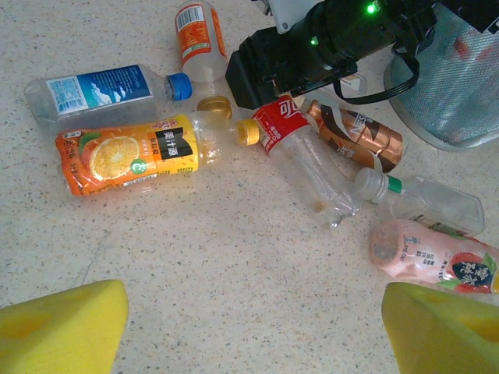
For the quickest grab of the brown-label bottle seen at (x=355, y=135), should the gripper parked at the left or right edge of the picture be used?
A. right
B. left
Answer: A
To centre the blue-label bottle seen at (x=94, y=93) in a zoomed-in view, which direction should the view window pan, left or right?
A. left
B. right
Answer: A
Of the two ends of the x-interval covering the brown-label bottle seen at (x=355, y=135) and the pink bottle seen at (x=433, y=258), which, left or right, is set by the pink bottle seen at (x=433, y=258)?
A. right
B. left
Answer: A
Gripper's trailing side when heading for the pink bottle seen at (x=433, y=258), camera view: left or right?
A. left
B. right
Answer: A
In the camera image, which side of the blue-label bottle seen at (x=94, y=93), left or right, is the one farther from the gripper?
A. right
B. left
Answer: B
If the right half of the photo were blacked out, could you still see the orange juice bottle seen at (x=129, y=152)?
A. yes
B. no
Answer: A
